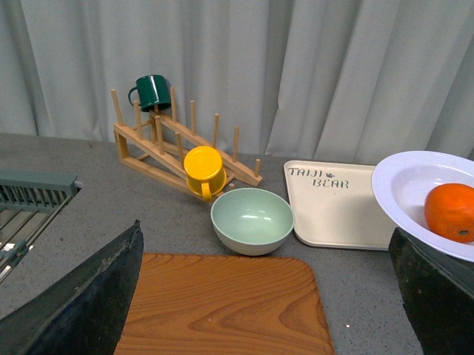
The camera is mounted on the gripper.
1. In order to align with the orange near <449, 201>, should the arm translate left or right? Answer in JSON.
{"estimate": "right"}
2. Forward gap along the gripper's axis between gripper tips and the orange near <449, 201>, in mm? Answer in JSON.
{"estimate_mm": 264}
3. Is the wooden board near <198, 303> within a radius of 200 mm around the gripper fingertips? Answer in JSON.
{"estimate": false}
